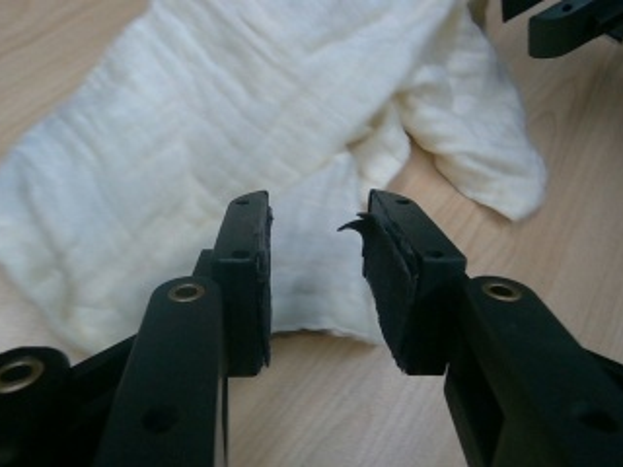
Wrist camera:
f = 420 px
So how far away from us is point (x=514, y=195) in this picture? Somewhere near 8.0 inches.
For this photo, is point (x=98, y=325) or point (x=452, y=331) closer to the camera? Point (x=452, y=331) is nearer.
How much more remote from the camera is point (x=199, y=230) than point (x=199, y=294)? Roughly 3.6 inches.
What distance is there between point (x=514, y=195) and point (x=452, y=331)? Roughly 5.8 inches in a straight line.
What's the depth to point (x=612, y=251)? Point (x=612, y=251) sits about 8.2 inches away.
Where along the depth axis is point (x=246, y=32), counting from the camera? I'd estimate 7.3 inches.
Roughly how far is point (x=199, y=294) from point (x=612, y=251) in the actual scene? Approximately 8.3 inches.
